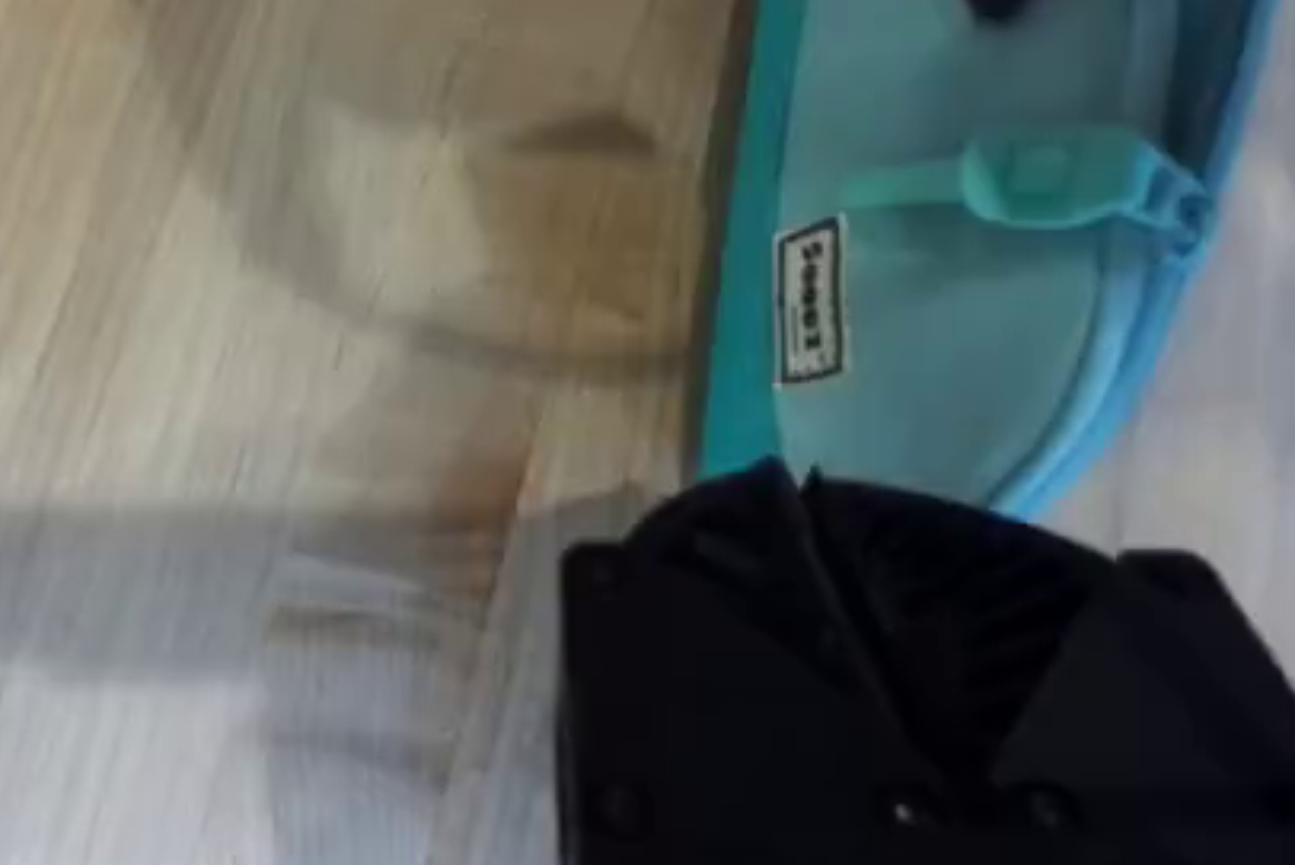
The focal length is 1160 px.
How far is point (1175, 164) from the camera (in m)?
0.189
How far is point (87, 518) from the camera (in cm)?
23.8
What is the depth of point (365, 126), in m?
0.268
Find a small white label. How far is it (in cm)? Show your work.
Pixel: (808, 247)
Edge pixels: (806, 229), (813, 379)
Span in pixels = sqrt((813 - 806)**2 + (379 - 229)**2) = 150 px
Physical span ~ 3.2 cm
Distance = focal length * physical span / span in pixels = 1160 * 3.2 / 150 = 24.7 cm
